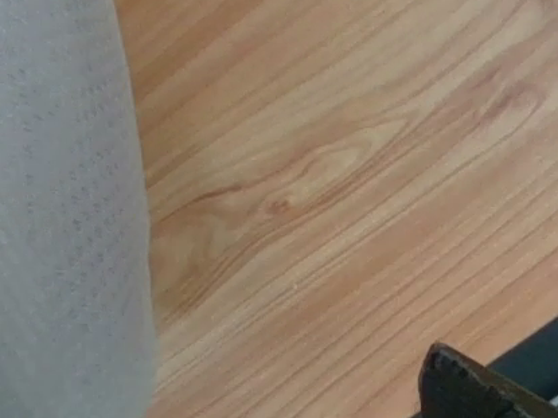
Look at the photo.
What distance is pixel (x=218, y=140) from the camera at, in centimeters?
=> 26.0 cm
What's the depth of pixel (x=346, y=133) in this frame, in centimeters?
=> 25.8 cm
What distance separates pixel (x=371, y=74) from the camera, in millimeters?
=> 256 mm
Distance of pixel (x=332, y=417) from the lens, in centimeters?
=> 26.7 cm
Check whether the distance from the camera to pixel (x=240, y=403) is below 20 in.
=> yes
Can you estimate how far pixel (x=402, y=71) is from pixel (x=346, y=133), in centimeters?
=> 2.3 cm
